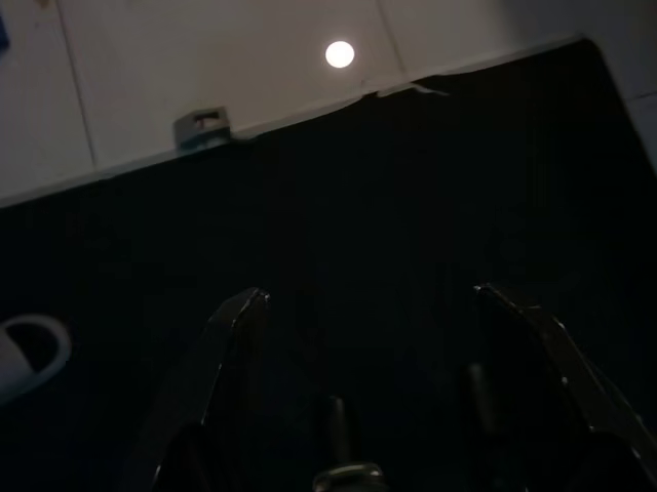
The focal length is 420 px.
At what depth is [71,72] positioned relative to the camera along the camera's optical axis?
0.771 m

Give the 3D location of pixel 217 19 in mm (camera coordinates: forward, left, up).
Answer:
(823, 231, 441)

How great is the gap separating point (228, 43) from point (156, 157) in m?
0.277

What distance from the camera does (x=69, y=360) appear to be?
0.603 meters

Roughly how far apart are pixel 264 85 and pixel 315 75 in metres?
0.099

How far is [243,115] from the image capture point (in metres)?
0.759

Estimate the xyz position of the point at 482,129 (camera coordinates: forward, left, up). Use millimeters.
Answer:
(781, -276, 212)

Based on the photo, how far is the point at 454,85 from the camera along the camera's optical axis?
0.797 m

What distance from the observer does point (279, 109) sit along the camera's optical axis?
76.9 cm

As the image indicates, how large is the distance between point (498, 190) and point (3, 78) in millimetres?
922

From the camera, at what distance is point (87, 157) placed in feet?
2.337

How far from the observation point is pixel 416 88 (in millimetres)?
776

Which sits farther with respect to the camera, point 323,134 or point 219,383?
point 323,134

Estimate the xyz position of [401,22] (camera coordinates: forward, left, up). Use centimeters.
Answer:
(82.6, -13.3, 43.8)

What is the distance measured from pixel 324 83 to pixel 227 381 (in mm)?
789

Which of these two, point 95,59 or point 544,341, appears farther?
point 95,59

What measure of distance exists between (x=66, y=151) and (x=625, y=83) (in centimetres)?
106.1

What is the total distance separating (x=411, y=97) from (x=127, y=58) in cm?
54.0

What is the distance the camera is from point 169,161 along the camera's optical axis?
0.708 metres

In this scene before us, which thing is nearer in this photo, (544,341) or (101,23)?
(544,341)

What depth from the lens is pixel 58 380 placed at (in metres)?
0.595
